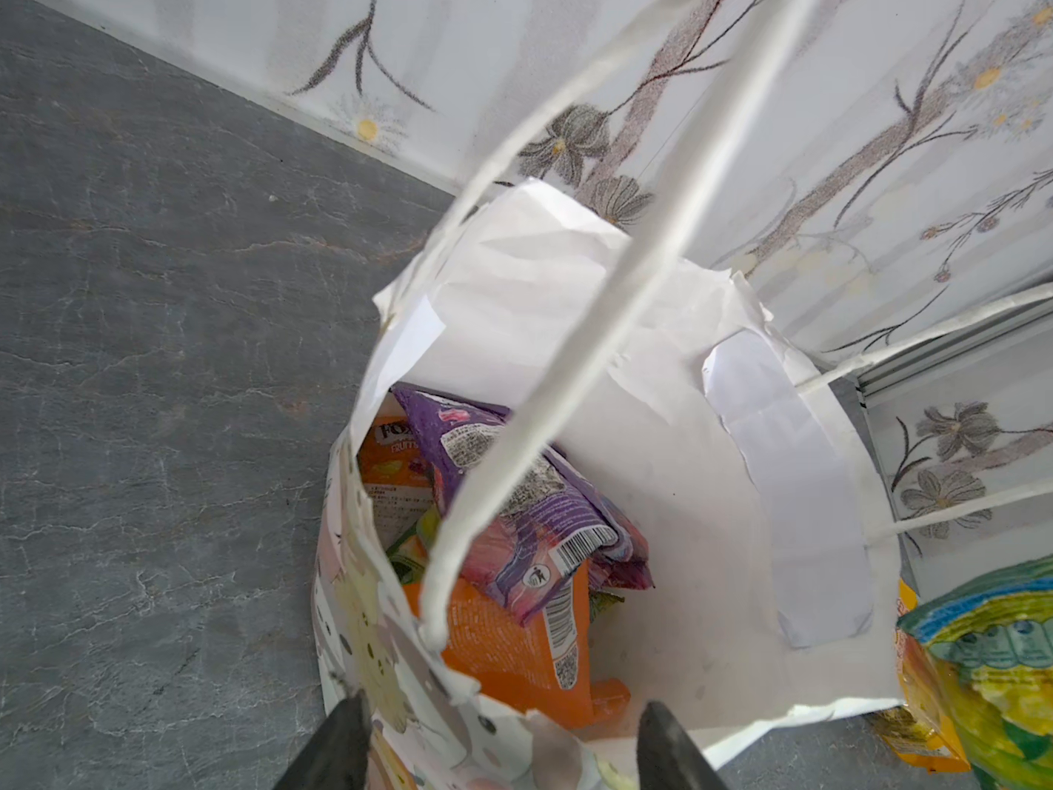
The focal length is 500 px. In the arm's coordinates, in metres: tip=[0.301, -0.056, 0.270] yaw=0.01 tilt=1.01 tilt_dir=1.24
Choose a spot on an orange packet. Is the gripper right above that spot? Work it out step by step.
Orange packet: at (529, 667)
Going straight down, the gripper lands at: (408, 717)
Gap right in the picture ≈ 0.066 m
Gap up in the picture ≈ 0.014 m
Picture right, in the arm's axes = (cos(yaw), sin(yaw)) = (cos(0.01), sin(0.01)) = (1.000, 0.010)
Picture up, in the arm's axes = (-sin(yaw), cos(yaw)) = (-0.010, 1.000)
Move = gap right × picture right + gap up × picture up = 0.066 × (1.000, 0.010) + 0.014 × (-0.010, 1.000) = (0.066, 0.015) m
Target = tip + move = (0.301, -0.056) + (0.066, 0.015) = (0.367, -0.041) m
Distance to move = √(0.066² + 0.015²) = 0.068 m
Lined up (within 0.02 m)? 0.068 ≥ 0.02, so no
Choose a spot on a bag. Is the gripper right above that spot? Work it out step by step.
Bag: at (544, 315)
Going straight down, the gripper lands at: (408, 717)
Gap right in the picture ≈ 0.052 m
Gap up in the picture ≈ 0.149 m
Picture right, in the arm's axes = (cos(yaw), sin(yaw)) = (cos(0.01), sin(0.01)) = (1.000, 0.010)
Picture up, in the arm's axes = (-sin(yaw), cos(yaw)) = (-0.010, 1.000)
Move = gap right × picture right + gap up × picture up = 0.052 × (1.000, 0.010) + 0.149 × (-0.010, 1.000) = (0.051, 0.150) m
Target = tip + move = (0.301, -0.056) + (0.051, 0.150) = (0.352, 0.094) m
Distance to move = √(0.051² + 0.150²) = 0.158 m
Lined up (within 0.02 m)? 0.158 ≥ 0.02, so no
